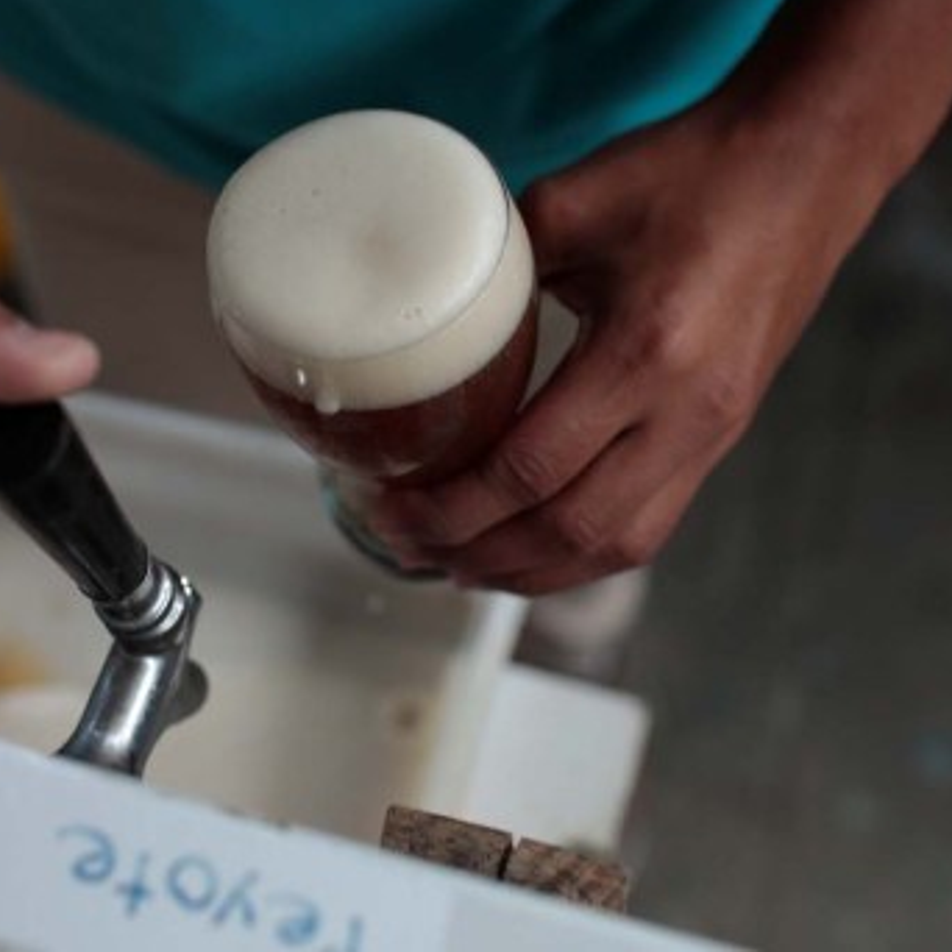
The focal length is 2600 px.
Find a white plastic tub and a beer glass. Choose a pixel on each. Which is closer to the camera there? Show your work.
White plastic tub: pixel (265, 624), depth ≈ 91.2 cm
Beer glass: pixel (377, 302), depth ≈ 70.2 cm
Depths: 70.2 < 91.2
Answer: beer glass
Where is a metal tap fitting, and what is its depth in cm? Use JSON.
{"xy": [101, 572], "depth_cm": 67.0}
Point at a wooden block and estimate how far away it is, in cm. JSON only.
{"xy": [569, 875], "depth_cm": 65.6}
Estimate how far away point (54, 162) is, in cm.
109.7
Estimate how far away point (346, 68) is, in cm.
91.9
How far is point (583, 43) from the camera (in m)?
0.927
